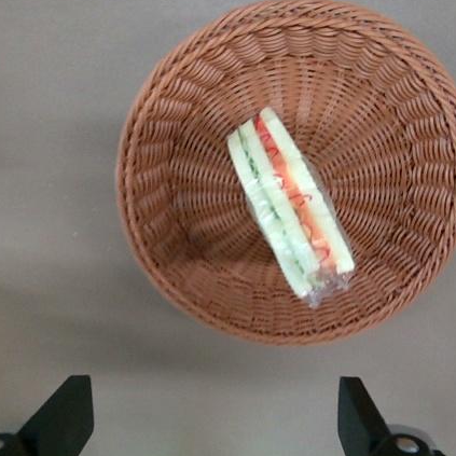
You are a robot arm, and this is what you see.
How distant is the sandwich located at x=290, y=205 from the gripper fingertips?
17.1 cm
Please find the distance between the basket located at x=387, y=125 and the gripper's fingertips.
28.1 cm
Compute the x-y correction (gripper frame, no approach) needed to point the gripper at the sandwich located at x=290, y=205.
4.3 cm right, 5.9 cm up
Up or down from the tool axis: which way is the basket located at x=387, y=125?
up
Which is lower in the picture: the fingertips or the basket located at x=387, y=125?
the fingertips
